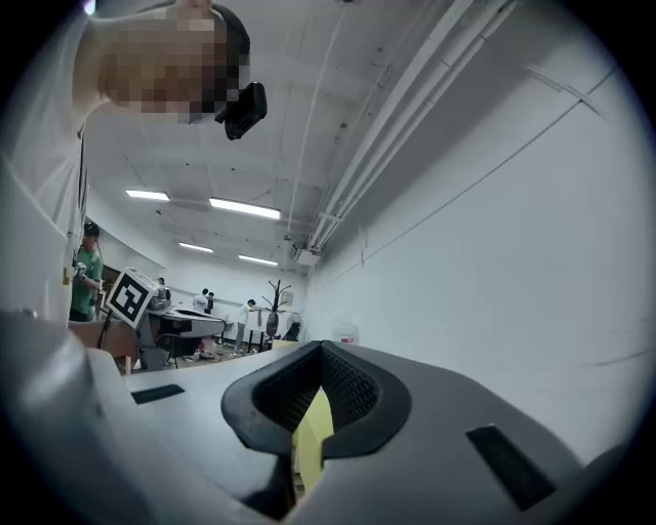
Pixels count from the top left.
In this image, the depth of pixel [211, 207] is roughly 3.19 m.
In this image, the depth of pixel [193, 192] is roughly 2.76 m.
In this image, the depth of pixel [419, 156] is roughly 1.30 m.
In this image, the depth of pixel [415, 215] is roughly 1.29 m.
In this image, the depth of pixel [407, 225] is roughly 1.38 m.
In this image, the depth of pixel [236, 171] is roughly 2.40 m.
